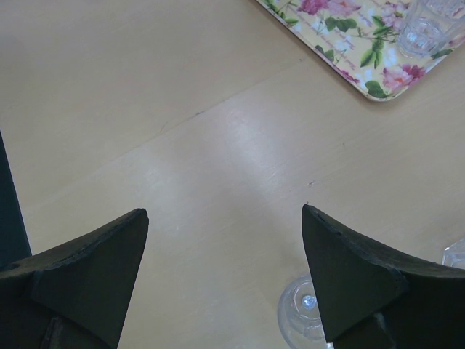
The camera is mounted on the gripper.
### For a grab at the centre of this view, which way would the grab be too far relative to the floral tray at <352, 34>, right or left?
Left.

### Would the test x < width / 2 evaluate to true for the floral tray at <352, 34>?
No.

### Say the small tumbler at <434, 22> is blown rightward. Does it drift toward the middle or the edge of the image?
The edge.

